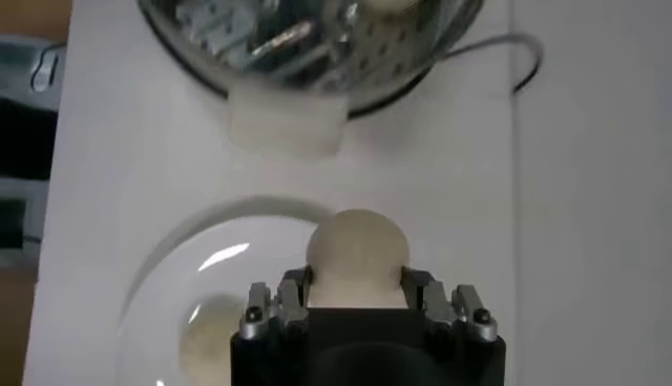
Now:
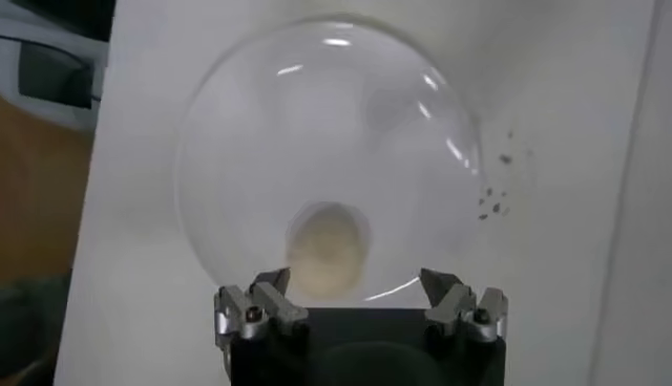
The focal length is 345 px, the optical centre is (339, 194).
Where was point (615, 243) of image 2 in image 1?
hidden
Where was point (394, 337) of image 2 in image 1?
on the gripper
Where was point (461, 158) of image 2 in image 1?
hidden
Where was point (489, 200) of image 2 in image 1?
hidden
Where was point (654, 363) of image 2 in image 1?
out of view
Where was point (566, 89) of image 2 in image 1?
[432, 253]
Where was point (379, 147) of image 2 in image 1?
hidden
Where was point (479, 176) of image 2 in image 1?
hidden
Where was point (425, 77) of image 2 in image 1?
hidden
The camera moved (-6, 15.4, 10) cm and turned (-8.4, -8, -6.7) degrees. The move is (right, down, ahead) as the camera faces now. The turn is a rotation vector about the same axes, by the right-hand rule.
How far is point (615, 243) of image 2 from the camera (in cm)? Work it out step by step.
Match in image 1: hidden, so can't triangulate
Estimated depth: about 40.1 cm
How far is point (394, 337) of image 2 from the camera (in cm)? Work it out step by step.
Match in image 1: it moves with the camera, so can't triangulate
Estimated depth: about 14.2 cm
